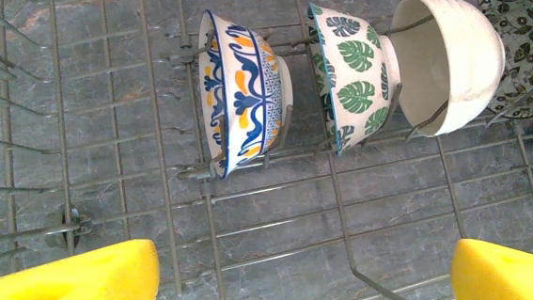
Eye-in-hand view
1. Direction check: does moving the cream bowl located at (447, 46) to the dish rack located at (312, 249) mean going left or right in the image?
left
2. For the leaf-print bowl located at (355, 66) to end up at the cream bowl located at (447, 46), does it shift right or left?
right
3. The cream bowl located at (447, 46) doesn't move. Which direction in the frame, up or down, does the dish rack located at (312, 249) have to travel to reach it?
up
